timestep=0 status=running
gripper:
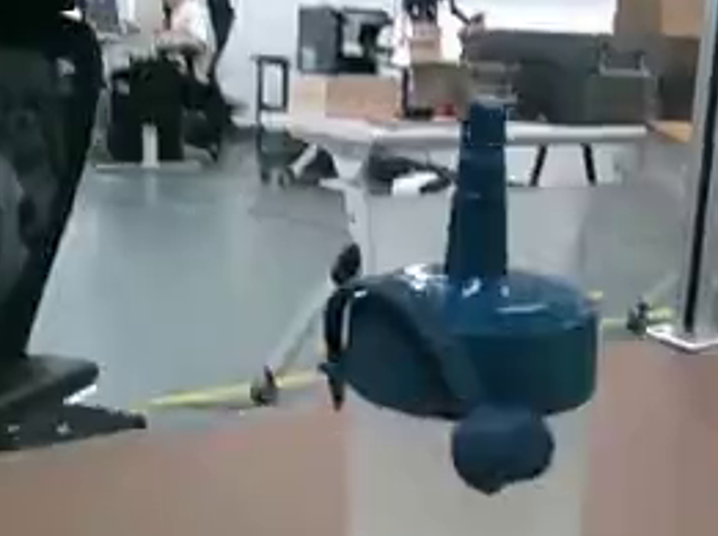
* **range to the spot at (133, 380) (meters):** 3.00
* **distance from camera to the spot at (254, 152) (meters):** 6.08
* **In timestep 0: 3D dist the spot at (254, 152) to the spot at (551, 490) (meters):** 5.93
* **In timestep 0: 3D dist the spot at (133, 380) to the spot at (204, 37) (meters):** 3.63
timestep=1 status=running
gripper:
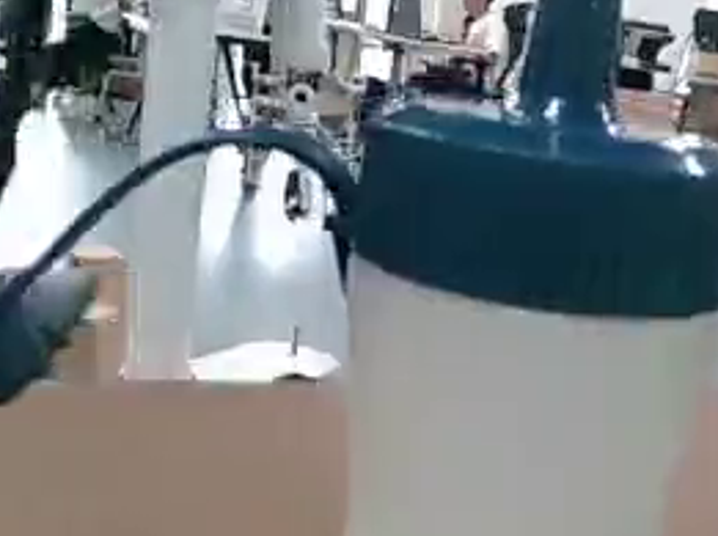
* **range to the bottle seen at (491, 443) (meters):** 0.12
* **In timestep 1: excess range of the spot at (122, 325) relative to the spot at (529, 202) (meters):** 2.04
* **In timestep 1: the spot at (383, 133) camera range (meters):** 0.13
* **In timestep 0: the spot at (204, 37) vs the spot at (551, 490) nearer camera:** spot at (551, 490)
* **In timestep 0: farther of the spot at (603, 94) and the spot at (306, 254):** spot at (306, 254)
